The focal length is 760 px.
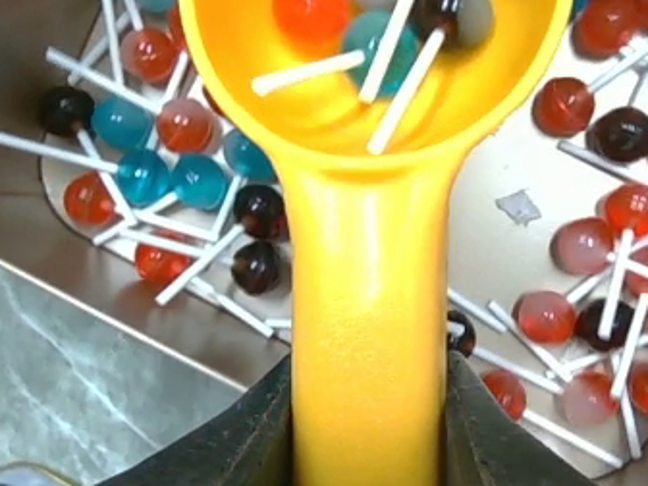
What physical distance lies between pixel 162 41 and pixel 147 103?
16mm

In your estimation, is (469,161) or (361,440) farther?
(469,161)

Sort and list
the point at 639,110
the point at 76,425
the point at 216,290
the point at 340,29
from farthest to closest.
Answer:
the point at 76,425
the point at 216,290
the point at 639,110
the point at 340,29

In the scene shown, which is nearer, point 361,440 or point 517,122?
point 361,440

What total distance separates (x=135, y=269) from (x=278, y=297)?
1.49 inches

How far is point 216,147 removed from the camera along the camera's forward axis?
204 millimetres

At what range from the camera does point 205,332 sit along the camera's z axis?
0.635 feet

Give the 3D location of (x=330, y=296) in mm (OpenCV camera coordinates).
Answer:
(1, 7, 104)

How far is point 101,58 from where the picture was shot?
0.685ft

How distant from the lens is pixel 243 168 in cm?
19.8

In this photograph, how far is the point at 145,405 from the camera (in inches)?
8.60

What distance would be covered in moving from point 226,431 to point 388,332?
0.99 inches

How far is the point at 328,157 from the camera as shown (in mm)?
102

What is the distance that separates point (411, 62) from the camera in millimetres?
128

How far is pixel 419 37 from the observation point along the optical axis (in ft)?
0.417

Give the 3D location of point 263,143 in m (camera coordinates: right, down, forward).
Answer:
(-0.008, -0.014, 0.108)

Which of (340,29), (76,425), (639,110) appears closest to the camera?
(340,29)

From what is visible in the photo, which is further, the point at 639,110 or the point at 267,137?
the point at 639,110

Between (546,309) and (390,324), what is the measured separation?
9.6cm

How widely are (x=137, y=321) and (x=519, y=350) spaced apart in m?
0.095

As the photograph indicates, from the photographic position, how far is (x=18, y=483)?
22.2 cm

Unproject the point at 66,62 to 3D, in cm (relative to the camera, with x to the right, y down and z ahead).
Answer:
(-6.4, -4.5, 20.0)

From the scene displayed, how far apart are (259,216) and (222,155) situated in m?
0.021
